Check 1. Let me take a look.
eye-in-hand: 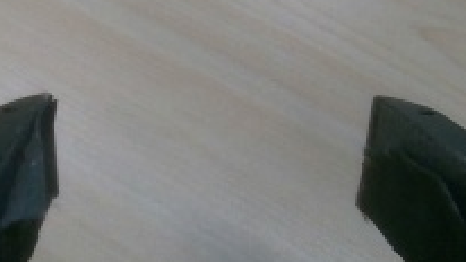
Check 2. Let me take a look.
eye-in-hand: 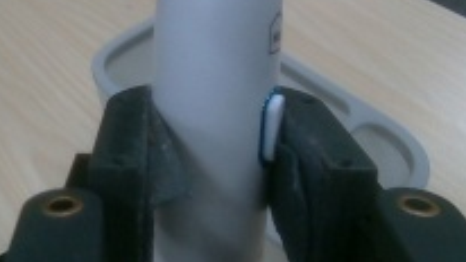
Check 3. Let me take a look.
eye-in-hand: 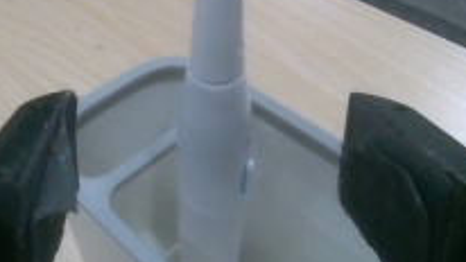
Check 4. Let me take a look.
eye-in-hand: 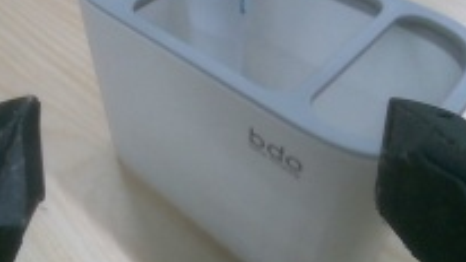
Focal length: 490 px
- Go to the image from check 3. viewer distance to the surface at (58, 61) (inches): 14.1
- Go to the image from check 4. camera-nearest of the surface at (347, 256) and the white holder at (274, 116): white holder at (274, 116)
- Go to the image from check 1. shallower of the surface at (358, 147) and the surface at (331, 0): surface at (358, 147)
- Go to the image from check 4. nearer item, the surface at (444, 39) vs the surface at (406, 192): surface at (406, 192)
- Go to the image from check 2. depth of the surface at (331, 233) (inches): 3.0
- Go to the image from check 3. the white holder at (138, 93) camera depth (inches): 7.8
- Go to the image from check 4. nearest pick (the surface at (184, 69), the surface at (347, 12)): surface at (184, 69)
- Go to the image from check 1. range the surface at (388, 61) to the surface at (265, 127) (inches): 2.3
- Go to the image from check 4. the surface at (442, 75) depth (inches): 7.3
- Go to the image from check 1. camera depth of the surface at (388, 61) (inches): 7.7
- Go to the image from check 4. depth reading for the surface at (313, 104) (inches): 6.1
